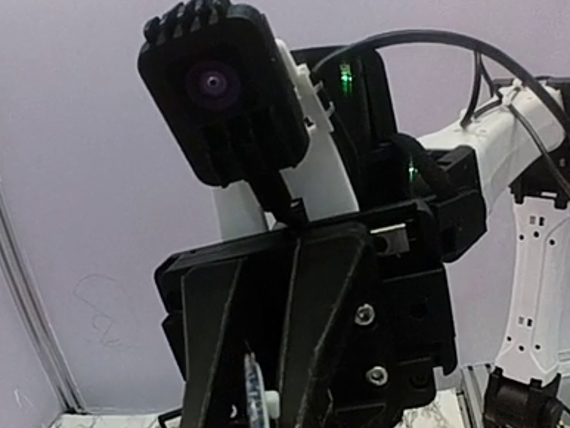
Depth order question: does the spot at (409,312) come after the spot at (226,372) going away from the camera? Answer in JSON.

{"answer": true}

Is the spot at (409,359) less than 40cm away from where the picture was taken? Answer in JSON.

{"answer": true}

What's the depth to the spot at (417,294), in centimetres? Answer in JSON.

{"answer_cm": 16.4}

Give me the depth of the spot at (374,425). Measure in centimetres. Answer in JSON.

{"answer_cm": 14.2}

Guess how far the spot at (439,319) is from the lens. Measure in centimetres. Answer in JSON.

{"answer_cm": 16.3}

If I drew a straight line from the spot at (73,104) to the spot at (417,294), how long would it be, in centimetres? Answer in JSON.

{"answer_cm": 68.0}

